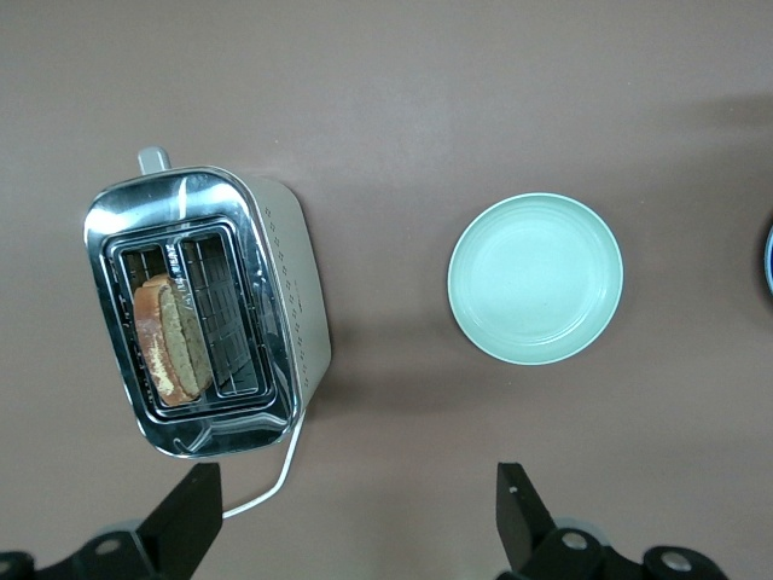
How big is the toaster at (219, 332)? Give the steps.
Real size ~ 24.2 cm
Edge pixels: (179, 169), (249, 449)
Size in pixels = sqrt((249 - 179)**2 + (449 - 169)**2) = 289 px
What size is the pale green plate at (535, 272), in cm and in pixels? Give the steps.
Real size ~ 19.8 cm
Edge pixels: (448, 279), (622, 279)
Size in pixels = 622 - 448 = 174 px
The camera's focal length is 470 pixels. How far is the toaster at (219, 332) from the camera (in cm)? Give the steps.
Distance = focal length * real size / size in pixels = 470 * 24.2 / 289 = 39.4 cm
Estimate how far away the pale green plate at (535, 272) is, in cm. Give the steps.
Distance = focal length * real size / size in pixels = 470 * 19.8 / 174 = 53.5 cm
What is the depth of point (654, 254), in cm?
54.4
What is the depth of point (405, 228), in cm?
54.9
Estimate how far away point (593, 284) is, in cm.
54.4
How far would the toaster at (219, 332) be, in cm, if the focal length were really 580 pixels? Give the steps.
Distance = focal length * real size / size in pixels = 580 * 24.2 / 289 = 48.6 cm
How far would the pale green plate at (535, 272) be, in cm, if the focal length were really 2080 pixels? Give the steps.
Distance = focal length * real size / size in pixels = 2080 * 19.8 / 174 = 236.7 cm
